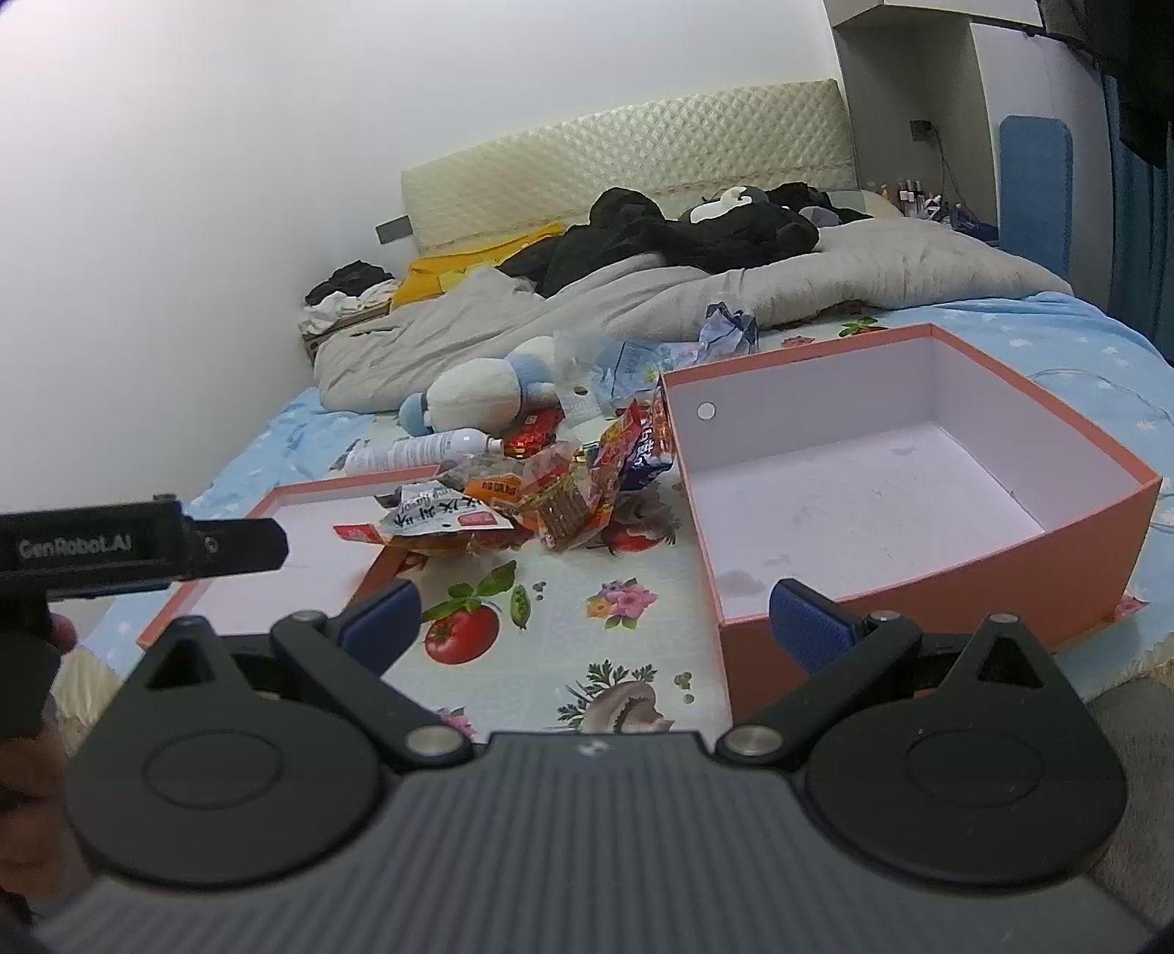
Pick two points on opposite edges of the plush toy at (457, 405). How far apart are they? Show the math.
True size ≈ 22.5 cm
Endpoints: (401, 425), (551, 373)
Apparent size = √((551 − 401)² + (425 − 373)²) = 159 px
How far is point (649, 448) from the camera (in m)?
0.50
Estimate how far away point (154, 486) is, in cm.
119.9
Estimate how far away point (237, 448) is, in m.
1.56
